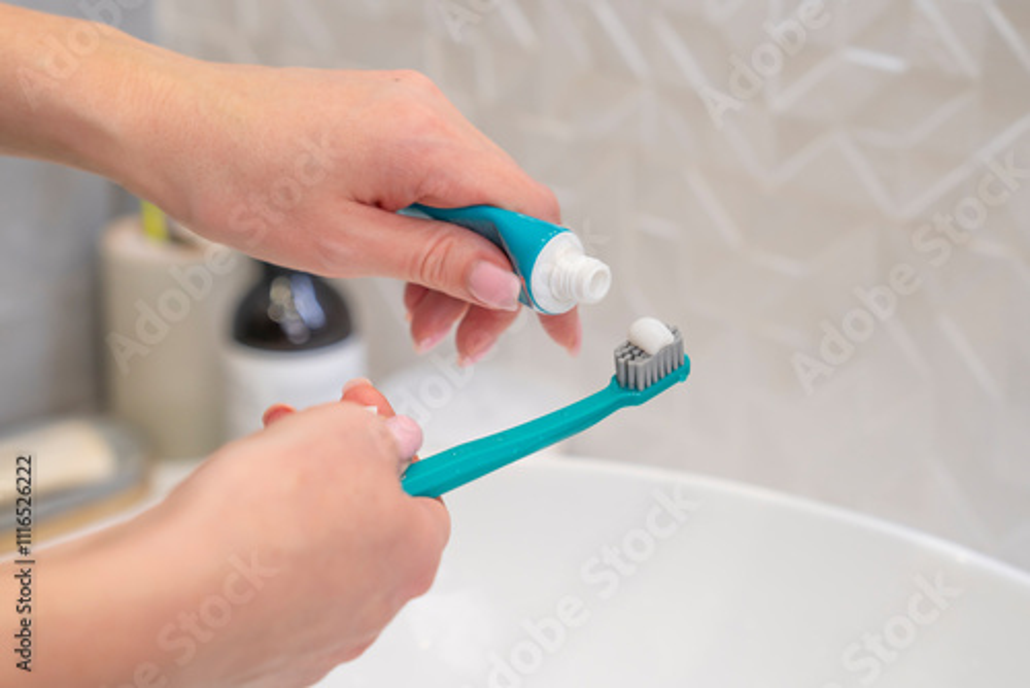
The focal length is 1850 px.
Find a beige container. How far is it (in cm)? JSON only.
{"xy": [167, 334], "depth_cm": 85.4}
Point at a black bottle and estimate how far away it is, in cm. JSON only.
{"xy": [289, 347], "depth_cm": 79.9}
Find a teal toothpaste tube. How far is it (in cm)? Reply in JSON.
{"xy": [534, 256], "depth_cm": 57.2}
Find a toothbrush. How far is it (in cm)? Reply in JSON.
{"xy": [524, 439], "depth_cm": 55.4}
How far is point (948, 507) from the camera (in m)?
0.71
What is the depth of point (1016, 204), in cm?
64.9
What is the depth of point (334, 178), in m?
0.60
